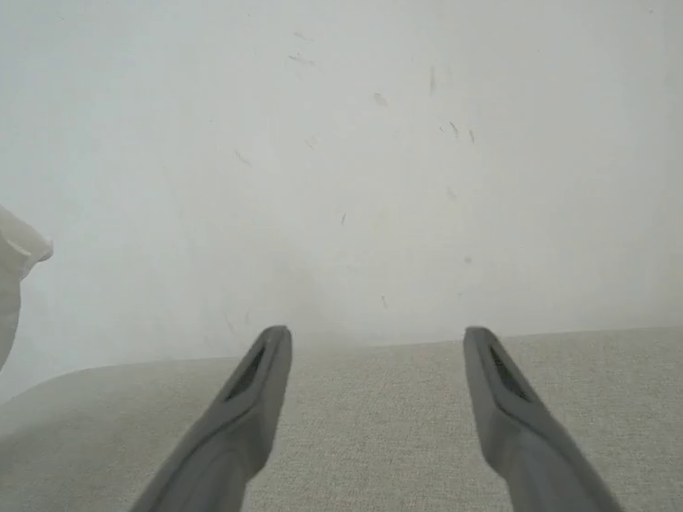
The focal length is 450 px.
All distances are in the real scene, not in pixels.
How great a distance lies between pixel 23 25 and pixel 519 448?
825 millimetres

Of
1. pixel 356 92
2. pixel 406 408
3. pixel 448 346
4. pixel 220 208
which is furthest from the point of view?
pixel 220 208

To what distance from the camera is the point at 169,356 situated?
820 mm

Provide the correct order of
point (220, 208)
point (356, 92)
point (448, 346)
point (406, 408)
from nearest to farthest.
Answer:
point (406, 408) < point (448, 346) < point (356, 92) < point (220, 208)

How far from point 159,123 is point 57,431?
40.2cm

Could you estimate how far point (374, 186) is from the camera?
1.905 ft

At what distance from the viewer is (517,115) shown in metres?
0.495

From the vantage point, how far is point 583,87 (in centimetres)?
46.3

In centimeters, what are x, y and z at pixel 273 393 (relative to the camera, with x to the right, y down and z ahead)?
(-1.4, 2.9, 9.3)

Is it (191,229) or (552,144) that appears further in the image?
(191,229)

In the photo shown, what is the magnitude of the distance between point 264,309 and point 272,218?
15.3 centimetres

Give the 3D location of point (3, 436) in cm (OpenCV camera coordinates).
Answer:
(-37.7, 20.2, 51.2)

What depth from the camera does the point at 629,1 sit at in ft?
1.390

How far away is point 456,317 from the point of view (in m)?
0.612

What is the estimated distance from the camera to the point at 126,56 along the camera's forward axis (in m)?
0.623

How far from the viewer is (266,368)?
9.2 cm

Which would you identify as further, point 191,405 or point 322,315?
point 322,315

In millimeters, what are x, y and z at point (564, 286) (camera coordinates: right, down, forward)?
(283, 39, 549)

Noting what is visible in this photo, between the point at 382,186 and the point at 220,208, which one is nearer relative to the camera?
the point at 382,186

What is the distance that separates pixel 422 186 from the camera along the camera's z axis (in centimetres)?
56.1

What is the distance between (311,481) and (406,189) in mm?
367

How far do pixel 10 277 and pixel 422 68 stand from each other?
43.9 centimetres

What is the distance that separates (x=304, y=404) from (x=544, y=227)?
350 mm
